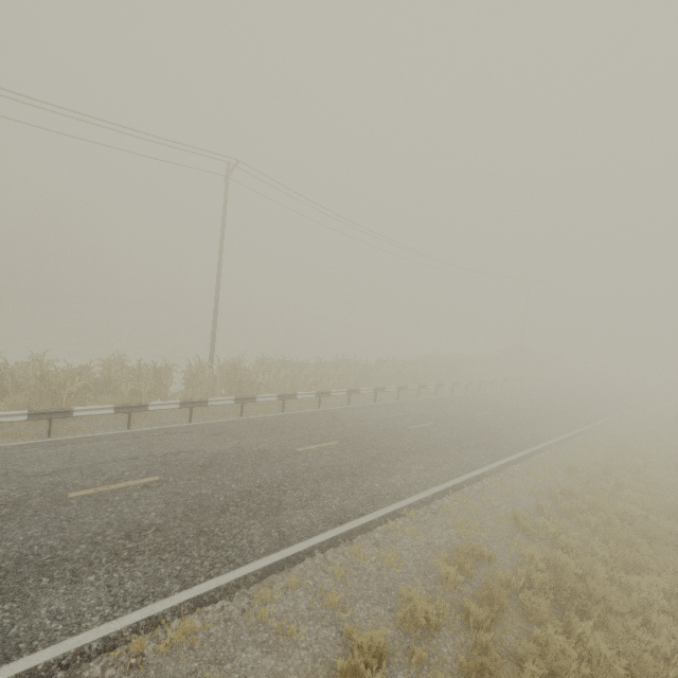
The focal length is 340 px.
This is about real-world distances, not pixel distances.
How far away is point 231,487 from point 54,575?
357cm

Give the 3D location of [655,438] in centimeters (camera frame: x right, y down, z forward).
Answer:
(1893, 593, 2030)

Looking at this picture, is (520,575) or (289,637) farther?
(520,575)

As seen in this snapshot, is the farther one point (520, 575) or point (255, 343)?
point (255, 343)

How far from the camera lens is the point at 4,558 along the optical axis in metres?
5.54

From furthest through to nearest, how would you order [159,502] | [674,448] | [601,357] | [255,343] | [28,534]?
[601,357], [255,343], [674,448], [159,502], [28,534]

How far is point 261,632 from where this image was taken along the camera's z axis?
5.18 metres

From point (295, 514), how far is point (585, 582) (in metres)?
6.42

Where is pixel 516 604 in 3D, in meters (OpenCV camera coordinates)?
(3.36, 5.03, 6.42)

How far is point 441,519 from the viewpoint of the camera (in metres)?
8.81

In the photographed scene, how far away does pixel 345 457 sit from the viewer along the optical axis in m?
11.1

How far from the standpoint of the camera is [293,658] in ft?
16.0

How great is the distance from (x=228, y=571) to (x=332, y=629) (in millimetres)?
2027

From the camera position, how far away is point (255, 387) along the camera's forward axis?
644 inches

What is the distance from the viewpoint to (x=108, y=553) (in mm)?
5973

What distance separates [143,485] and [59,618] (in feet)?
10.9

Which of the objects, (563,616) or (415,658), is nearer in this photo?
(415,658)

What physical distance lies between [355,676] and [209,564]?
9.81ft

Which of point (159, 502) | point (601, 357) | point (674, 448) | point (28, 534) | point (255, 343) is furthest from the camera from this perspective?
point (601, 357)

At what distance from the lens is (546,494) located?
11.1m

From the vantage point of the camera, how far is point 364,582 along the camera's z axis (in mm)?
6434
